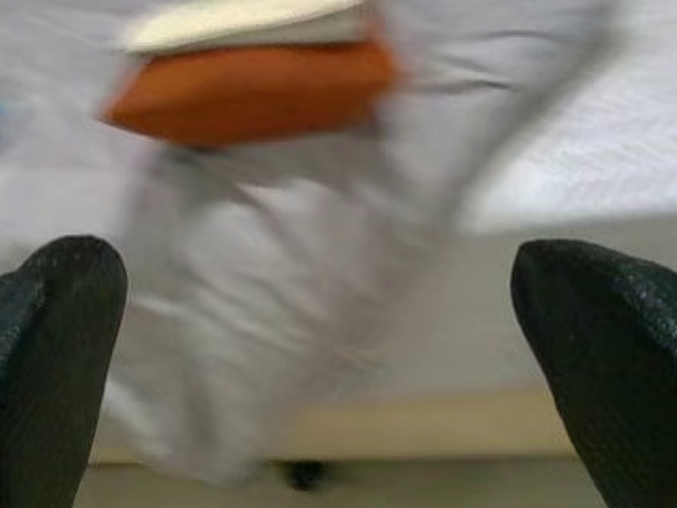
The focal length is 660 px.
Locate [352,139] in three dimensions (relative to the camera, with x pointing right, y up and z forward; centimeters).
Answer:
(1.1, 9.6, 55.2)

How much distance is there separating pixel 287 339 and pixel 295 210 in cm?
10.5

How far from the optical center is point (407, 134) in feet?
1.857

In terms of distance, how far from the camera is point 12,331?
0.222ft

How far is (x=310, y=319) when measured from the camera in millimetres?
544

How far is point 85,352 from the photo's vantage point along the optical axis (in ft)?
0.277

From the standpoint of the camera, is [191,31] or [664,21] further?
[664,21]

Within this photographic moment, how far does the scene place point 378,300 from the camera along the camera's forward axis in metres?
0.568

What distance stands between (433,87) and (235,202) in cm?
21.5

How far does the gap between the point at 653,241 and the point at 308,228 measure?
29.0 centimetres

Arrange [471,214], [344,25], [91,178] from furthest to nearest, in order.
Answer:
[91,178], [471,214], [344,25]

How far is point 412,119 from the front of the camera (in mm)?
579

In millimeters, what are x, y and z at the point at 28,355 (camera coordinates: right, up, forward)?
(-32, -11, 67)

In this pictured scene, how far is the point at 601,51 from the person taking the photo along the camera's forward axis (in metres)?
0.716

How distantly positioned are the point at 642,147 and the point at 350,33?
0.964 feet

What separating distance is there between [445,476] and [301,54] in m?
0.593

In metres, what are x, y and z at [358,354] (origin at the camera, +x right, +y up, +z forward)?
(0.017, -0.088, 0.600)

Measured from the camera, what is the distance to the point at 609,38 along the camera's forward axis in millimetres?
729

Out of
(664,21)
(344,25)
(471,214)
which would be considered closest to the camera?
(344,25)

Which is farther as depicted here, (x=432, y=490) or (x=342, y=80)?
(x=432, y=490)

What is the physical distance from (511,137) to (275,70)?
9.17 inches

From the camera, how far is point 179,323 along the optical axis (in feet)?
1.913
